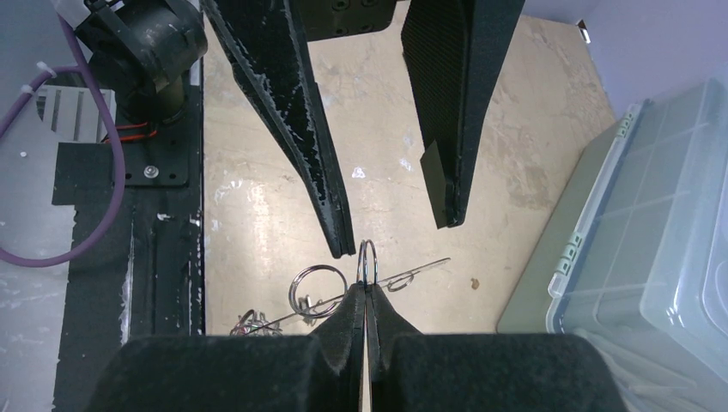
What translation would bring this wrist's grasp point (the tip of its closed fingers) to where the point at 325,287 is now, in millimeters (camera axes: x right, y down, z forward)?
(-47, 50, 264)

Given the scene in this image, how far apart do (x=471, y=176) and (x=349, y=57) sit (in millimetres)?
474

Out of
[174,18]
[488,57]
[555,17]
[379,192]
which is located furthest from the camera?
[555,17]

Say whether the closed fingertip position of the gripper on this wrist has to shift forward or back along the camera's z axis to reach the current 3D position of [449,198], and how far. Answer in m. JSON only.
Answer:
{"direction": "back", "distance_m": 0.026}

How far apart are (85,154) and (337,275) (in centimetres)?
28.5

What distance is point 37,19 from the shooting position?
0.403m

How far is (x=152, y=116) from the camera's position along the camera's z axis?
388 millimetres

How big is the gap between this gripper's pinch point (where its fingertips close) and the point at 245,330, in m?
0.268

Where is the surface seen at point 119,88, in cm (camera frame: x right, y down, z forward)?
(-22.8, -11.1, 33.5)

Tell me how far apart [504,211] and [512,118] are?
0.568ft

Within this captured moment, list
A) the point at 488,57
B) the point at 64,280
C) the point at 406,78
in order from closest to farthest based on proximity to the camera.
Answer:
1. the point at 488,57
2. the point at 64,280
3. the point at 406,78

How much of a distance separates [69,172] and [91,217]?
52mm

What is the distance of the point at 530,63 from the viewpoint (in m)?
0.668

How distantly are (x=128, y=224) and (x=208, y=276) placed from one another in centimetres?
9.2

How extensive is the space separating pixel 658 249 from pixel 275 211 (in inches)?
14.77

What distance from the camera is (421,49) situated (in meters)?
0.121

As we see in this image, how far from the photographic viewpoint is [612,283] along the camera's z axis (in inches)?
13.16

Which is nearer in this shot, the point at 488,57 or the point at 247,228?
the point at 488,57

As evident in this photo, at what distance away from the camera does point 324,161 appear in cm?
10.2

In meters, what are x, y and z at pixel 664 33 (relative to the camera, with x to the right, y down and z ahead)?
(0.516, -0.310, 0.647)

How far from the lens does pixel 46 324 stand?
0.315 meters

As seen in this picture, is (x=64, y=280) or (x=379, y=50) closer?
(x=64, y=280)

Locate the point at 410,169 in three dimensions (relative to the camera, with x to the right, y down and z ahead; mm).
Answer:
(54, -55, 502)

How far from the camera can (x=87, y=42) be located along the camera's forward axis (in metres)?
0.300

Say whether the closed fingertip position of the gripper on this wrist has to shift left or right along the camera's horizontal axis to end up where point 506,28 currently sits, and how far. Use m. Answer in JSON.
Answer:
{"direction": "right", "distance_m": 0.036}

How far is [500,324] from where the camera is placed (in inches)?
17.57

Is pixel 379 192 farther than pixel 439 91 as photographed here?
Yes
